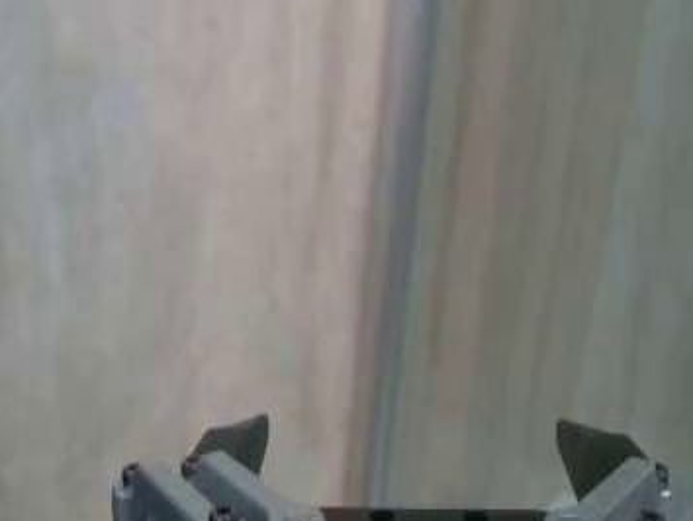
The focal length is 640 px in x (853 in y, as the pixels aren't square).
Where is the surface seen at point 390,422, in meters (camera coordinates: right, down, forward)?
(0.053, 0.143, 0.761)

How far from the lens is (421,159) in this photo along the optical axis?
2.268ft

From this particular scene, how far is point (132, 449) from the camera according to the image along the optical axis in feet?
1.861

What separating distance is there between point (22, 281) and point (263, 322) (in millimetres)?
235

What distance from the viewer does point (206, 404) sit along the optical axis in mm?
617

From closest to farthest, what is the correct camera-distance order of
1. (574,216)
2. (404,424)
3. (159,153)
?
(159,153) < (574,216) < (404,424)

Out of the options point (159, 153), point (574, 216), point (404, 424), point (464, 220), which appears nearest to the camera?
point (159, 153)

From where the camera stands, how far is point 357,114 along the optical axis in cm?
67.5

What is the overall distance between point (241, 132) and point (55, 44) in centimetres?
16.9

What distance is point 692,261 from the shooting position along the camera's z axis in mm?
531

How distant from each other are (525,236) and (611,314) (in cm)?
9.9

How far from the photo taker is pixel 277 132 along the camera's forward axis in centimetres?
60.2

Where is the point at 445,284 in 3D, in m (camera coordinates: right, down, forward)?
(0.109, 0.020, 0.698)

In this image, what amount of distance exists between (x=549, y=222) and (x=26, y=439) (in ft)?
1.541

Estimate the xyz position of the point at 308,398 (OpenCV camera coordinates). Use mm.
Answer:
(-42, 115, 722)

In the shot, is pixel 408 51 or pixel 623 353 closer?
pixel 623 353

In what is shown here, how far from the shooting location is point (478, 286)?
671 millimetres

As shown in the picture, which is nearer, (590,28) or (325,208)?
(590,28)

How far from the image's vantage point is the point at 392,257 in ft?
2.351

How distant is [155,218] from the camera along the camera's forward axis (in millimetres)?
530

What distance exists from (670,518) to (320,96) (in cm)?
53.0

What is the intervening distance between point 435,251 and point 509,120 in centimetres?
13.8
